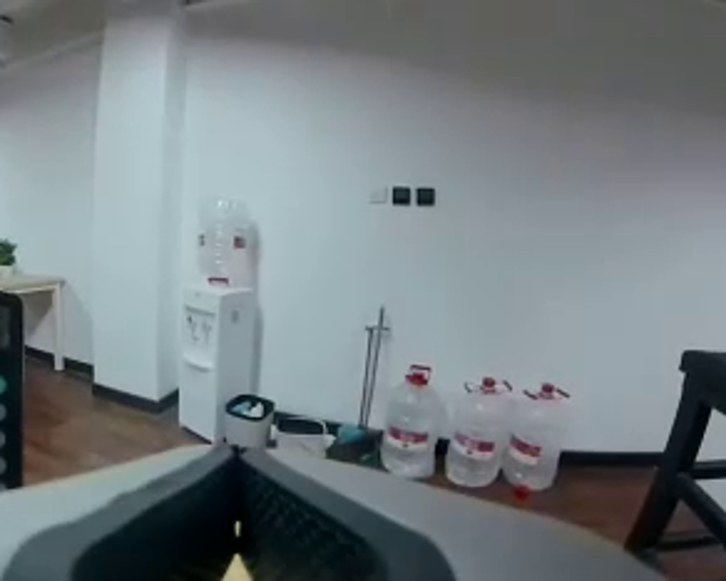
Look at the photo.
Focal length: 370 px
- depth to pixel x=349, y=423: 2.02 m
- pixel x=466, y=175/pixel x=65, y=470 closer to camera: Pixel x=65, y=470
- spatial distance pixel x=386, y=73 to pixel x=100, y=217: 1.75 m
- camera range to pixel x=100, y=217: 1.74 m
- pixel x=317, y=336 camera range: 1.96 m
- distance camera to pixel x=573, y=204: 1.82 m
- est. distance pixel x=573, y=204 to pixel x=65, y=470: 2.62 m
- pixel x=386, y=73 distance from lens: 1.76 m
